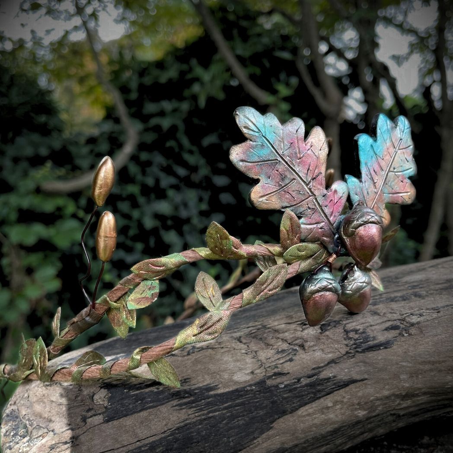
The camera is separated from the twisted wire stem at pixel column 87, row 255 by 0.265 meters.
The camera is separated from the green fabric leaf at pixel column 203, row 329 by 0.249 meters.
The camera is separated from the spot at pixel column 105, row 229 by 0.253 meters.
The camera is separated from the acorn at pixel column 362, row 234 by 0.263 meters.
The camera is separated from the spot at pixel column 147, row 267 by 0.255 meters.
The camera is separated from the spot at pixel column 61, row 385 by 0.269 meters.
